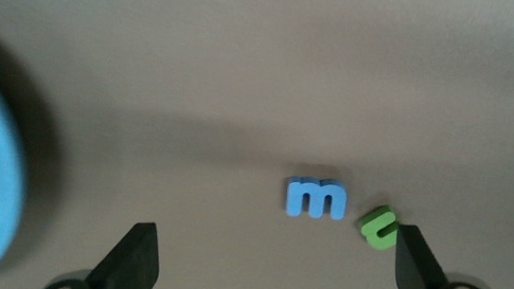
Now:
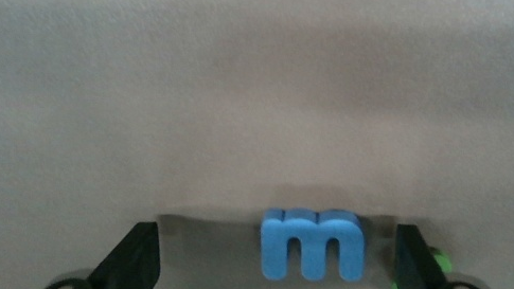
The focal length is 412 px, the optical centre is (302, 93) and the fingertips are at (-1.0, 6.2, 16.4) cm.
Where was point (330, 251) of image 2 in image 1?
[326, 201]
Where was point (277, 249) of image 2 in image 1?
[297, 198]
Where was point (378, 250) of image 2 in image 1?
[354, 204]
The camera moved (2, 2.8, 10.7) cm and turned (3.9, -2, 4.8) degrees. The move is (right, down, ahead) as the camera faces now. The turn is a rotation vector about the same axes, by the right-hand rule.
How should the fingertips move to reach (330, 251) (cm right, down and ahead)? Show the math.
Match in image 1: (326, 201)
Lens distortion: small
Corrected for the turn = (326, 201) rotated by (-3.9, 2, -4.8) degrees = (351, 229)
Disparity in y = 229 - 251 = -22 px
Pixels from centre = 229 - 93 = 136 px
Depth = (focal length × move down - pixels from centre × move ahead) / disparity = (412 × 2.8 - 136 × 10.7) / (-22) = (1153.6 - 1455.2) / (-22) = -301.6 / (-22) = 13.7 cm
Right of the camera = (x - centre x) × depth / focal length = (330 - 302) × 13.7 / 412 = 0.9 cm
Down from the camera = (y - centre y) × depth / focal length = (251 - 93) × 13.7 / 412 = 5.3 cm
Offset = (right, down, depth) - fingertips = (0.9, 5.3, 13.7) - (-1.0, 6.2, 16.4) = (1.9, -0.9, -2.7) cm
Would the fingertips close on that exact spot? maybe
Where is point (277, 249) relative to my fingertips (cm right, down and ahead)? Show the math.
Match in image 1: (297, 198)
Lens distortion: small
Corrected for the turn = (297, 198) rotated by (-3.9, 2, -4.8) degrees = (322, 228)
Disparity in x = 322 - 277 = 45 px
Pixels from centre = 322 - 302 = 20 px
Depth = (focal length × move right - pixels from centre × move ahead) / disparity = (412 × 2 - 20 × 10.7) / 45 = (824 - 214) / 45 = 610 / 45 = 13.6 cm
Right of the camera = (x - centre x) × depth / focal length = (277 - 302) × 13.6 / 412 = -0.8 cm
Down from the camera = (y - centre y) × depth / focal length = (249 - 93) × 13.6 / 412 = 5.1 cm
Offset = (right, down, depth) - fingertips = (-0.8, 5.1, 13.6) - (-1.0, 6.2, 16.4) = (0.2, -1.1, -2.8) cm
Would the fingertips close on that exact spot? maybe
